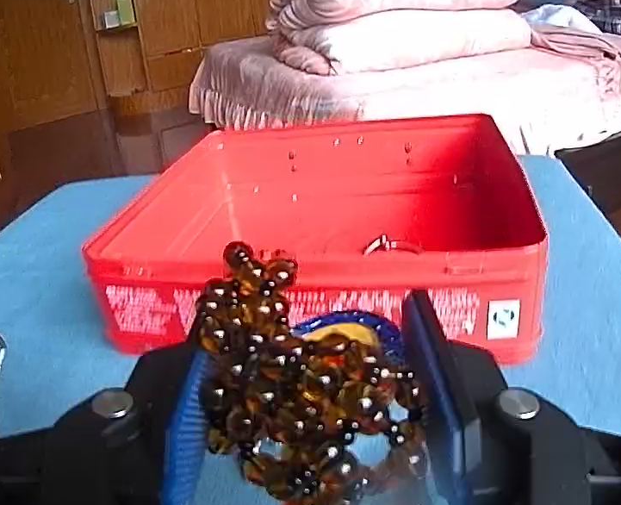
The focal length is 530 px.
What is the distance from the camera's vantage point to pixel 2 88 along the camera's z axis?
3361 mm

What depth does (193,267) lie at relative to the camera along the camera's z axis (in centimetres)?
25.8

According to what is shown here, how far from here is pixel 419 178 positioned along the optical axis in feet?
1.466

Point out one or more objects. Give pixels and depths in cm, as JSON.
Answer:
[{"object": "blue worktop", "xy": [617, 345], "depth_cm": 24.7}]

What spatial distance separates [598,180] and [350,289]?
1280mm

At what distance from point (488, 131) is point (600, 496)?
1.208 feet

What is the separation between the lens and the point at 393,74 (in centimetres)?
117.4

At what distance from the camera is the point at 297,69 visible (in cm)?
133.3

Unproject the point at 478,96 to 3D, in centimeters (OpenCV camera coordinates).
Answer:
(36.0, -32.5, 105.5)

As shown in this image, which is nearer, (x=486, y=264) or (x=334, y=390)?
(x=334, y=390)

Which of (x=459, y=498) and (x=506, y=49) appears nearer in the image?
(x=459, y=498)

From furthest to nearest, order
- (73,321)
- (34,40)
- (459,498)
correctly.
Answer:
(34,40) → (73,321) → (459,498)

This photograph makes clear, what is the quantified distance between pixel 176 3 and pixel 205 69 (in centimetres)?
126.6

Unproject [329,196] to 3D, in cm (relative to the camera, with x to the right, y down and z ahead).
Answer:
(1.7, -4.9, 47.0)

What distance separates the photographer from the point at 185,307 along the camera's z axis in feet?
0.894

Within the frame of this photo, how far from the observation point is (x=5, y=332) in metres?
0.331

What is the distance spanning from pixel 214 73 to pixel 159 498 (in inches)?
85.80

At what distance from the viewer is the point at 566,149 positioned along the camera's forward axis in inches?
45.43
